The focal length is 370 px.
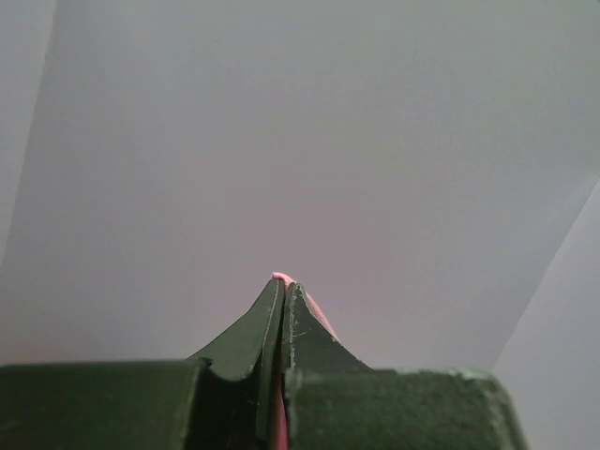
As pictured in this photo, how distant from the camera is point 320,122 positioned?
2.273 ft

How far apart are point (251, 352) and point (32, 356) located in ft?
2.782

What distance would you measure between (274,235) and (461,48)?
517mm

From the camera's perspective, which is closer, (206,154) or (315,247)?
(206,154)

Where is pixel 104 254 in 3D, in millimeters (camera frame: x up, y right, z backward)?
(-50, -377, -679)

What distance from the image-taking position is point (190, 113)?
637 mm

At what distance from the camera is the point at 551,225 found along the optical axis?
2.972ft

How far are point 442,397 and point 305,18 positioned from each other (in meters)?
0.700

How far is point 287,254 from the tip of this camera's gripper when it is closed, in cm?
62.2

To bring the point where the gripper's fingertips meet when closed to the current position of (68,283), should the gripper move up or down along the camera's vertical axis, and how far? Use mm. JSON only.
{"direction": "down", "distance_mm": 80}

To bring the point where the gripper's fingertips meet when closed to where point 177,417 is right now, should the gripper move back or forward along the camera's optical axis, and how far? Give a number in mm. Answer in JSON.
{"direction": "back", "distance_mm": 117}

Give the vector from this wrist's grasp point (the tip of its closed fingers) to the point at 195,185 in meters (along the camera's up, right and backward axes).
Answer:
(0.104, -0.198, -0.531)

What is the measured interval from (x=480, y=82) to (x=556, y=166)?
30.1 cm

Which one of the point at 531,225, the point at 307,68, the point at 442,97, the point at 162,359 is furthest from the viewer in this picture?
the point at 531,225

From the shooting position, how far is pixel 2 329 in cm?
67.8

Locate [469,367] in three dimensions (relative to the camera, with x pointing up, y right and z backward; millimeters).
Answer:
(-386, 453, -1007)

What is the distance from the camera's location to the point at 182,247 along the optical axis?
710 millimetres

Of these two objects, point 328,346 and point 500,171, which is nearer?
point 328,346

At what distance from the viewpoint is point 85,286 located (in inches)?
27.13

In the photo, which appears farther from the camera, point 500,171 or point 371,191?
point 500,171

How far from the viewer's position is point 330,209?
0.758m

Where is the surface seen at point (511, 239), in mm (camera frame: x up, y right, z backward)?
(-28, 506, -893)

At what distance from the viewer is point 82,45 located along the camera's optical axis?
0.565 meters

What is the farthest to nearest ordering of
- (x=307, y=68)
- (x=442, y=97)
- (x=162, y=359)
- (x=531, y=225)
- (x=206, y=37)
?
(x=531, y=225), (x=162, y=359), (x=442, y=97), (x=307, y=68), (x=206, y=37)

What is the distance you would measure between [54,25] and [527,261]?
1.096 m

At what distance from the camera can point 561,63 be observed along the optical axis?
760mm

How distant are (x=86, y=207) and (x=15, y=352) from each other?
1.081ft
